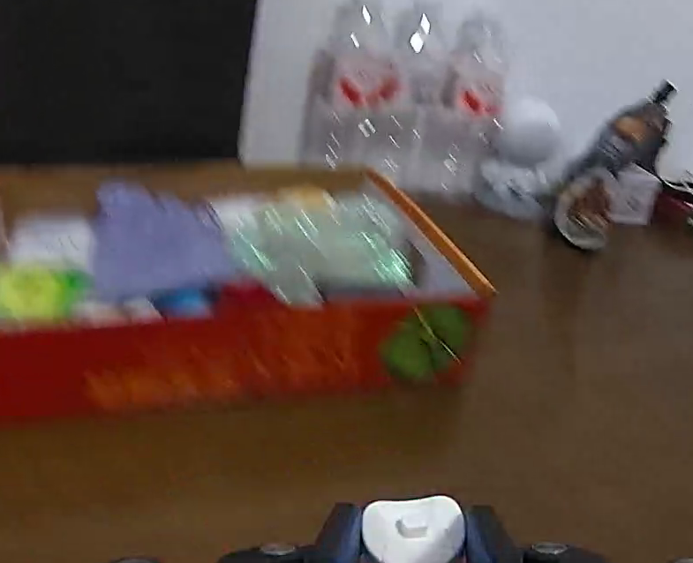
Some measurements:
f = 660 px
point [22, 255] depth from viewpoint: 41.8 centimetres
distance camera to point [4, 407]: 31.8 centimetres
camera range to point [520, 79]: 72.5 centimetres
